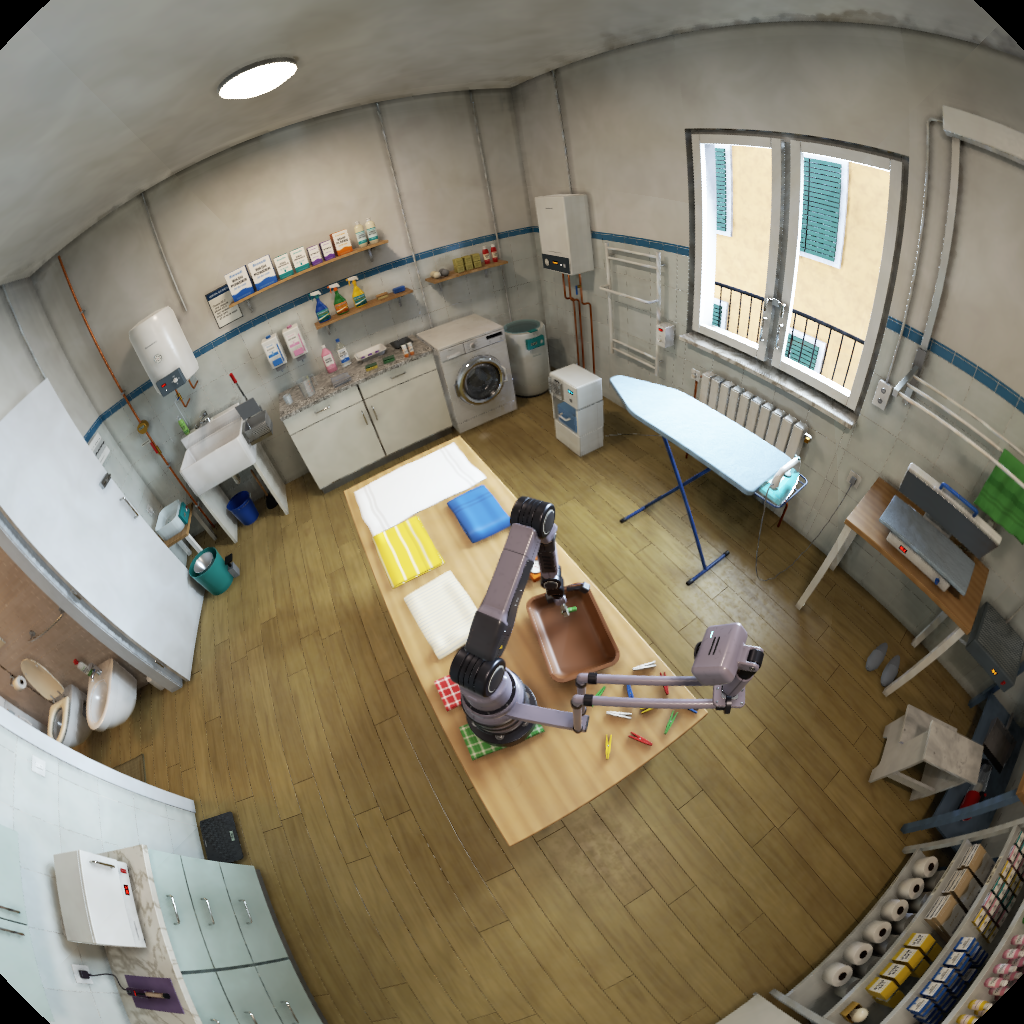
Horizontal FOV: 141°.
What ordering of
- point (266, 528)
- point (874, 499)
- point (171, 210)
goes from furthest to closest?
point (266, 528) → point (171, 210) → point (874, 499)

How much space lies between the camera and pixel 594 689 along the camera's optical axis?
3.659 feet

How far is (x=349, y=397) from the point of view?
295.2cm

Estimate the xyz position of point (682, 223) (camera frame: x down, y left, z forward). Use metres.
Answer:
(-1.784, -1.054, 1.988)

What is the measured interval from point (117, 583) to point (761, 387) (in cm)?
423.3

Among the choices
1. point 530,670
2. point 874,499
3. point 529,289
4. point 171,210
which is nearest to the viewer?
point 530,670

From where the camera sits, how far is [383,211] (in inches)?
103.19

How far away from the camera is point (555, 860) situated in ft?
4.455

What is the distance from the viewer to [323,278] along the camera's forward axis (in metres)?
2.733

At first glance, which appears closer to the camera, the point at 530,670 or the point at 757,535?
the point at 530,670

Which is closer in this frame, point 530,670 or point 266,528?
point 530,670

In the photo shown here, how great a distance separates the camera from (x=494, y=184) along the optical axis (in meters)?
2.867

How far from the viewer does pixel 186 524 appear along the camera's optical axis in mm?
2716

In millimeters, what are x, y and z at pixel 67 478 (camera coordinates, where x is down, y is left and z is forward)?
(-203, 2690, 1468)

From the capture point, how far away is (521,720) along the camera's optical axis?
0.919 metres

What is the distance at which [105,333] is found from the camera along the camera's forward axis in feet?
6.261

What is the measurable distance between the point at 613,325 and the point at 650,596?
86.88 inches

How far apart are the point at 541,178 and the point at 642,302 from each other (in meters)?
1.620

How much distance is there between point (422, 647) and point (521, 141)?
13.076 ft

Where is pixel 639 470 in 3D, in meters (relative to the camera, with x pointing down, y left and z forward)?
(-0.310, -0.951, 2.992)

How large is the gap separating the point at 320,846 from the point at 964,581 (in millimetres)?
3234

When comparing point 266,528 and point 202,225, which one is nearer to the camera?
point 202,225

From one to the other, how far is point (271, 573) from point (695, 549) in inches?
119.40
